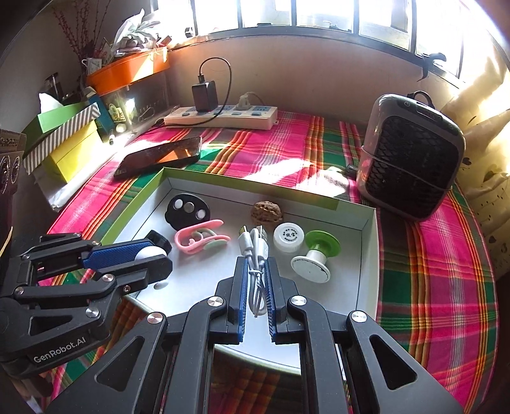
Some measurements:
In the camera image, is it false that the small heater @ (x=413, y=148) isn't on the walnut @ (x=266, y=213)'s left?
No
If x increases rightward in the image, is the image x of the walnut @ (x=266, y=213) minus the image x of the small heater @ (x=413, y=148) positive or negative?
Negative
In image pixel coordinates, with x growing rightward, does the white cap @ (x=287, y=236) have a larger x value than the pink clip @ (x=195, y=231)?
Yes
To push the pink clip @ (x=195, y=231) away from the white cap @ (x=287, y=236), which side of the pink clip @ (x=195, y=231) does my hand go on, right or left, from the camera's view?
Right
